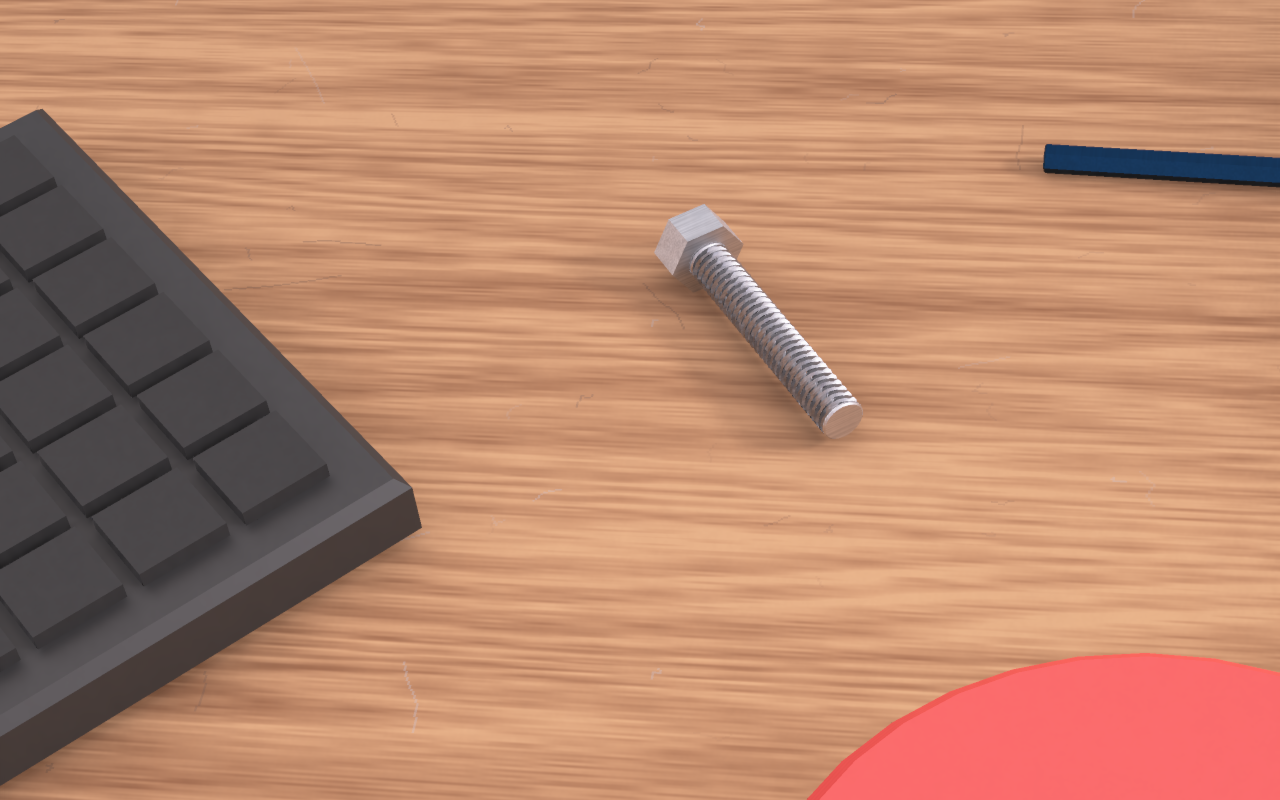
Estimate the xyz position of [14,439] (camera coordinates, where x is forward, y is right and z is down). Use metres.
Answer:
(0.437, -0.105, 0.007)

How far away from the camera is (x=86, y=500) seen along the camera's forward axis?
422mm

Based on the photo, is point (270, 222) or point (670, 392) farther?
point (270, 222)

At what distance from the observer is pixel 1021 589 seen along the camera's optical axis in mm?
412

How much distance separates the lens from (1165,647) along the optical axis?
401 mm

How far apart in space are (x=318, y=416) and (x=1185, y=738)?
0.664ft

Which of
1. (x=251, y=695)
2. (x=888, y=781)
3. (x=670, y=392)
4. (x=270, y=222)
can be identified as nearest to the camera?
(x=888, y=781)

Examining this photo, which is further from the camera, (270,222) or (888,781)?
(270,222)

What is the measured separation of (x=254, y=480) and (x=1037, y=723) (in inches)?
7.26

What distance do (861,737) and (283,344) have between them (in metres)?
0.14

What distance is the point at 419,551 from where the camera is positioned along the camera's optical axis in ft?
1.41

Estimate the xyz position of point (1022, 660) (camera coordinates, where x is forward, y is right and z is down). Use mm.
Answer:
(402, 59, 40)

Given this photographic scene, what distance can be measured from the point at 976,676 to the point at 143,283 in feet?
0.53

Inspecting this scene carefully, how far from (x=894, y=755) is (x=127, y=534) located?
7.21 inches

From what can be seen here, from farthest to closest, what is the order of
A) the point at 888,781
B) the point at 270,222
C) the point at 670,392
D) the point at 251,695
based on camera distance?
1. the point at 270,222
2. the point at 670,392
3. the point at 251,695
4. the point at 888,781

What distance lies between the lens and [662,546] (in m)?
0.42

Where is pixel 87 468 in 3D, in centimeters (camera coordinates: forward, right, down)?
(42.6, -9.0, 1.1)

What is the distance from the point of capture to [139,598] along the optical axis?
410mm

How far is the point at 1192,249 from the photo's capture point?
461 mm

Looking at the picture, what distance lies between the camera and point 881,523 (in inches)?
16.70

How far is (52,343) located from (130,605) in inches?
2.43

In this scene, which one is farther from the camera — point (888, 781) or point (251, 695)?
point (251, 695)

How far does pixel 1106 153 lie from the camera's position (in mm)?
473
